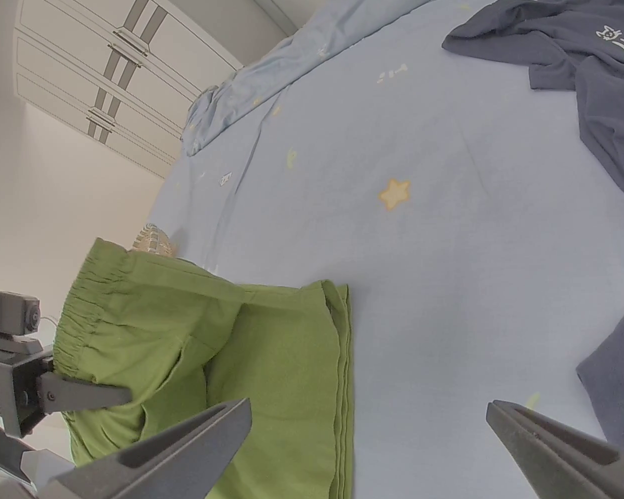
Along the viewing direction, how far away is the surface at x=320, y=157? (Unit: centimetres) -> Somewhere near 35.9 cm.
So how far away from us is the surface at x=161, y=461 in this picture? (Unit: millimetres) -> Approximately 49 mm.
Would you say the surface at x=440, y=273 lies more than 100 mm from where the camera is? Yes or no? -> Yes
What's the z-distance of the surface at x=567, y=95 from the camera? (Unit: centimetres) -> That's 15.3 cm.
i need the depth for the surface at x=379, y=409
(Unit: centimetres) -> The camera is 16.5 cm from the surface at x=379, y=409.
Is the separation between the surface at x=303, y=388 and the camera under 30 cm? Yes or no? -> Yes
